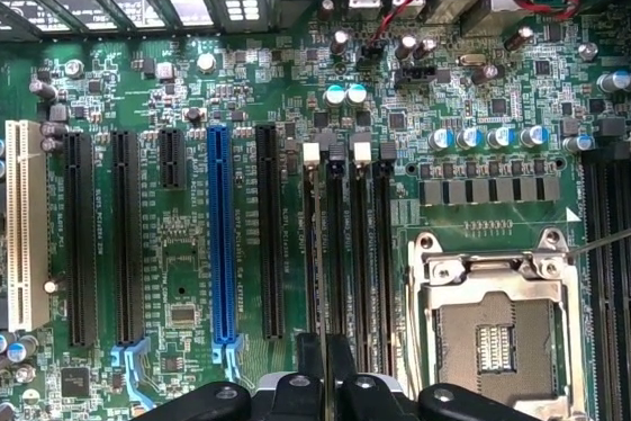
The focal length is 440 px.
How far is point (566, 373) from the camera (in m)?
0.190
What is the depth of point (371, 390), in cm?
9.9
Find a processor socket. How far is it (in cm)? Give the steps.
Position in the image: (496, 325)
Edge pixels: (408, 336), (580, 330)
Size in the image = √((580 - 408)² + (336 - 330)²) = 172 px
True size ≈ 7.7 cm
Depth = focal length × true size / size in the image = 440 × 7.7 / 172 = 19.7 cm
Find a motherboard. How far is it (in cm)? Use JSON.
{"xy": [209, 199], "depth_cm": 18.8}
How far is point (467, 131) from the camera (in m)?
0.187
